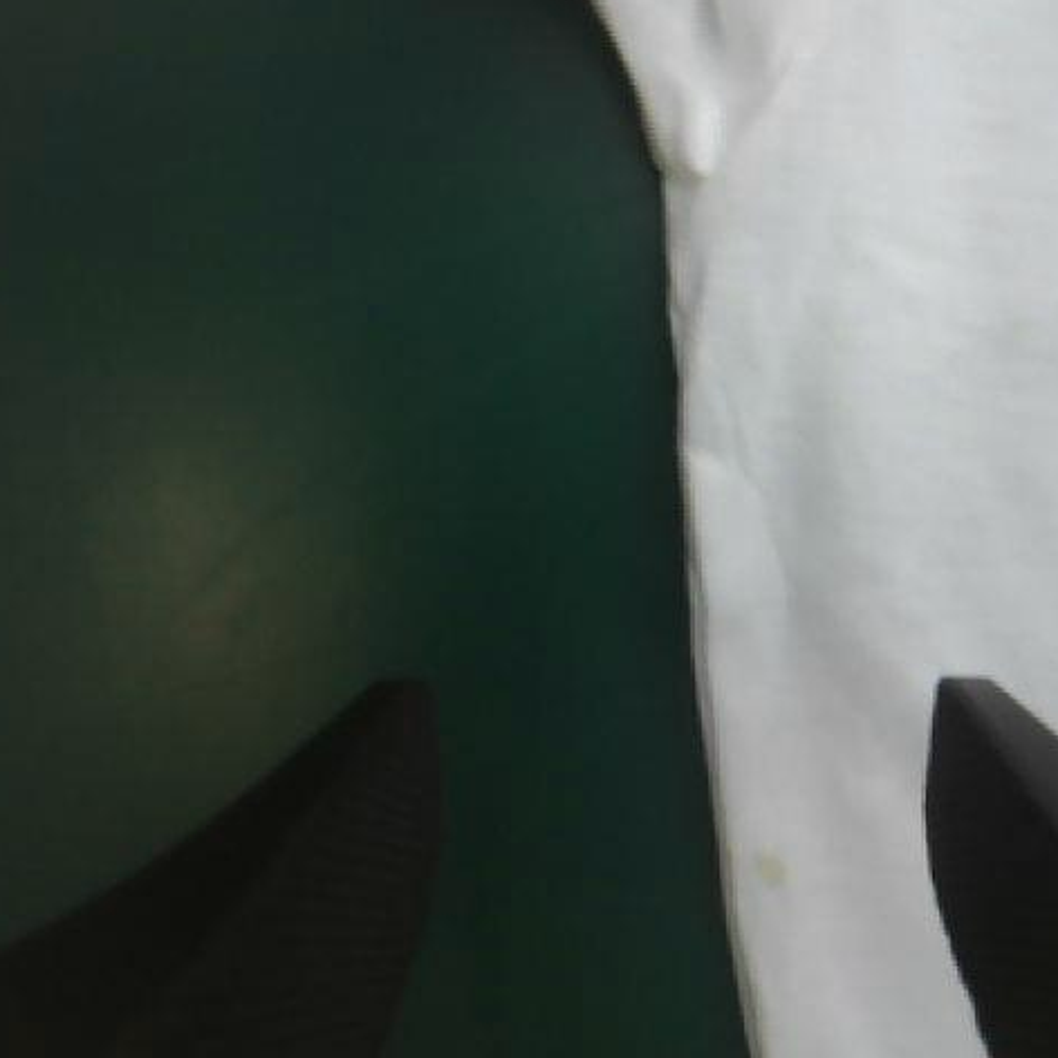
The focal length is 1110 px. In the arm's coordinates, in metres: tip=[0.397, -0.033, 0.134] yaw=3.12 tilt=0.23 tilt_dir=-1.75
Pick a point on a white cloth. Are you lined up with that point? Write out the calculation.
White cloth: pixel (1041, 256)
Going straight down, the gripper lands at: (681, 648)
Error right in the image ≈ 0.049 m
Error up in the image ≈ 0.053 m
Image right, in the arm's axes = (cos(yaw), sin(yaw)) = (cos(3.12), sin(3.12)) = (-1.000, 0.022)
Image up, in the arm's axes = (-sin(yaw), cos(yaw)) = (-0.022, -1.000)
Move = error right × image right + error up × image up = 0.049 × (-1.000, 0.022) + 0.053 × (-0.022, -1.000) = (-0.050, -0.052) m
Target = tip + move = (0.397, -0.033) + (-0.050, -0.052) = (0.347, -0.085) m
Distance to move = √((-0.050)² + (-0.052)²) = 0.072 m
Lined up (within 0.02 m)? 0.072 ≥ 0.02, so no
